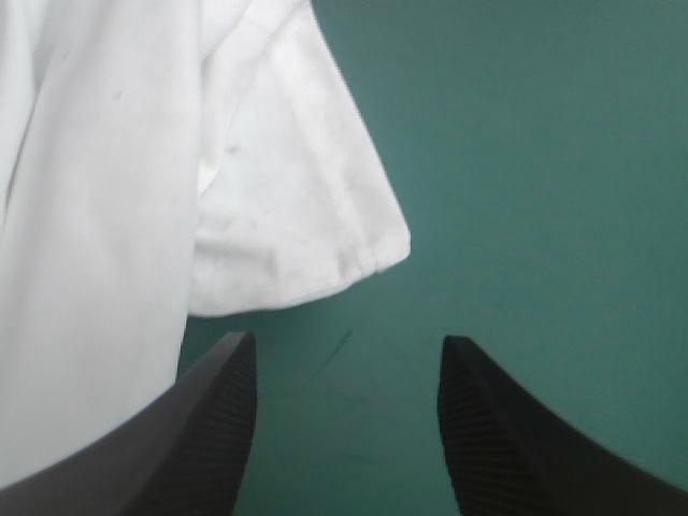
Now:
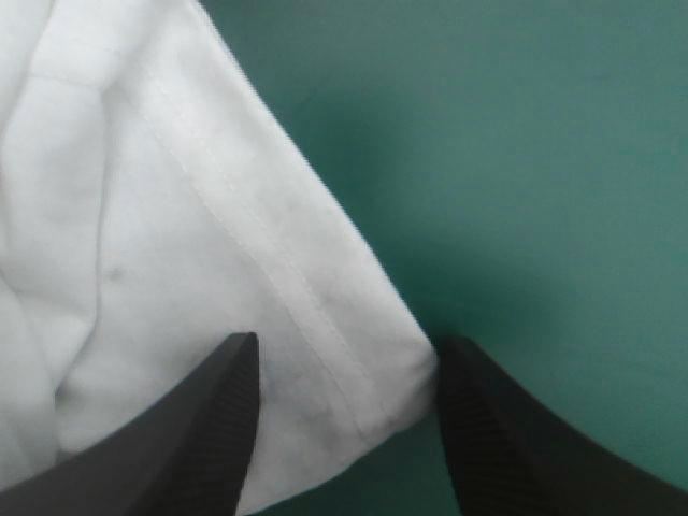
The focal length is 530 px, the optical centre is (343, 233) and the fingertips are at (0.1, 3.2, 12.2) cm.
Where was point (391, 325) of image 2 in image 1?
[385, 207]
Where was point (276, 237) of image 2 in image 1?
[330, 143]
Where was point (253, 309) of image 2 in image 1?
[308, 185]
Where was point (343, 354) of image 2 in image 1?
[354, 220]
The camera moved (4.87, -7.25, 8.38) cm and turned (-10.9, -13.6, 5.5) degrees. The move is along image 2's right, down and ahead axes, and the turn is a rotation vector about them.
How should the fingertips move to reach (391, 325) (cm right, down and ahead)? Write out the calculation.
Same point in image 1: (385, 207)
Lens distortion: small
Without the rotation = (385, 207) rotated by (10.9, 13.6, -5.5) degrees = (512, 89)
Disparity in y = 89 - 325 = -236 px
Pixels from centre = 89 - 233 = -144 px
Depth = (focal length * move down - pixels from centre * move ahead) / disparity = (530 * (-7.25) - (-144) * 8.38) / (-236) = (-3842.5 - (-1206.72)) / (-236) = -2635.78 / (-236) = 11.2 cm
Right of the camera = (x - centre x) * depth / focal length = (391 - 343) * 11.2 / 530 = 1.0 cm
Down from the camera = (y - centre y) * depth / focal length = (325 - 233) * 11.2 / 530 = 1.9 cm
From the fingertips = (right, down, depth) - fingertips = (1.0, 1.9, 11.2) - (0.1, 3.2, 12.2) = (0.9, -1.3, -1.0) cm
Between the fingers? maybe
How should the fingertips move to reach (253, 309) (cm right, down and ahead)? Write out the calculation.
Same point in image 1: (308, 185)
Lens distortion: small
Without the rotation = (308, 185) rotated by (10.9, 13.6, -5.5) degrees = (426, 76)
Disparity in y = 76 - 309 = -233 px
Pixels from centre = 76 - 233 = -157 px
Depth = (focal length * move down - pixels from centre * move ahead) / disparity = (530 * (-7.25) - (-157) * 8.38) / (-233) = (-3842.5 - (-1315.66)) / (-233) = -2526.84 / (-233) = 10.8 cm
Right of the camera = (x - centre x) * depth / focal length = (253 - 343) * 10.8 / 530 = -1.8 cm
Down from the camera = (y - centre y) * depth / focal length = (309 - 233) * 10.8 / 530 = 1.5 cm
From the fingertips = (right, down, depth) - fingertips = (-1.8, 1.5, 10.8) - (0.1, 3.2, 12.2) = (-1.9, -1.7, -1.4) cm
Between the fingers? no
